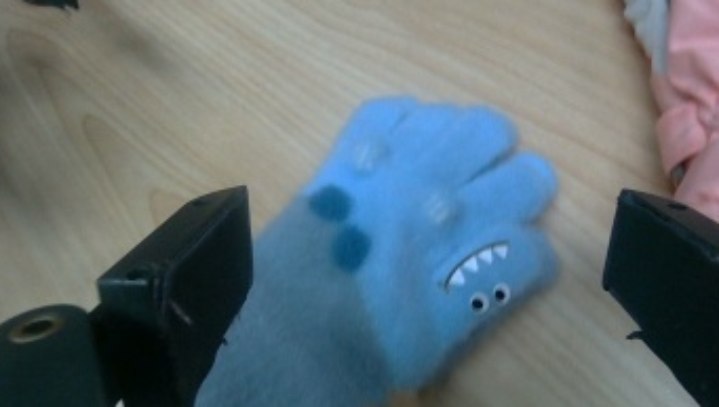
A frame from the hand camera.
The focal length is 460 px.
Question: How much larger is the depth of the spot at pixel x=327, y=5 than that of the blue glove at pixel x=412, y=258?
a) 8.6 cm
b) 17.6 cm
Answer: a

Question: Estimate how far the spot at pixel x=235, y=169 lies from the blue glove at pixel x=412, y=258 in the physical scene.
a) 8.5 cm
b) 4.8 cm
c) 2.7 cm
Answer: a

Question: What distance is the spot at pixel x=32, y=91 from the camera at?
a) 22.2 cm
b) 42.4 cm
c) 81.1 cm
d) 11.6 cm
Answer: a

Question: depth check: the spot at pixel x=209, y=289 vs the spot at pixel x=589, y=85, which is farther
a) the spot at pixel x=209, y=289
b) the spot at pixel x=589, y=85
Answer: b

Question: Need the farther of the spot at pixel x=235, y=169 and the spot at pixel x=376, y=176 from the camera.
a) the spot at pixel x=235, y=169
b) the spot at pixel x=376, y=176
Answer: a

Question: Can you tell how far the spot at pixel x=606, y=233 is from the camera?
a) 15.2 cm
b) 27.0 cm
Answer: a

